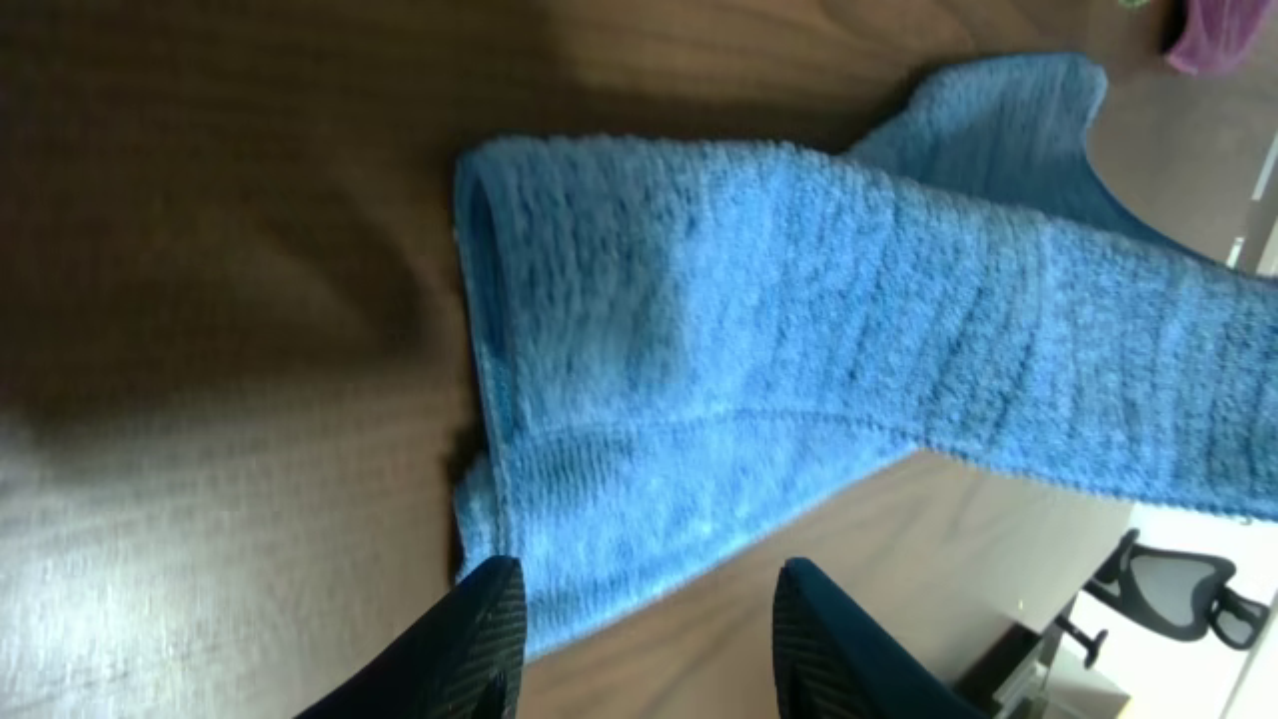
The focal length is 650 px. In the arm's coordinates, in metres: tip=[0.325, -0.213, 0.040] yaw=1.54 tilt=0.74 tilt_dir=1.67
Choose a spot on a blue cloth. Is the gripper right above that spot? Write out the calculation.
Blue cloth: at (769, 312)
Where the gripper would land: (482, 470)
Error right in the picture ≈ 0.065 m
Error up in the picture ≈ 0.024 m
Picture right, in the arm's axes = (cos(yaw), sin(yaw)) = (cos(1.54), sin(1.54)) = (0.031, 1.000)
Picture up, in the arm's axes = (-sin(yaw), cos(yaw)) = (-1.000, 0.031)
Move = error right · picture right + error up · picture up = 0.065 · (0.031, 1.000) + 0.024 · (-1.000, 0.031) = (-0.022, 0.066) m
Goal = tip + move = (0.325, -0.213) + (-0.022, 0.066) = (0.303, -0.147) m
Distance to move = √((-0.022)² + 0.066²) = 0.070 m
Lined up (within 0.02 m)? 0.070 ≥ 0.02, so no
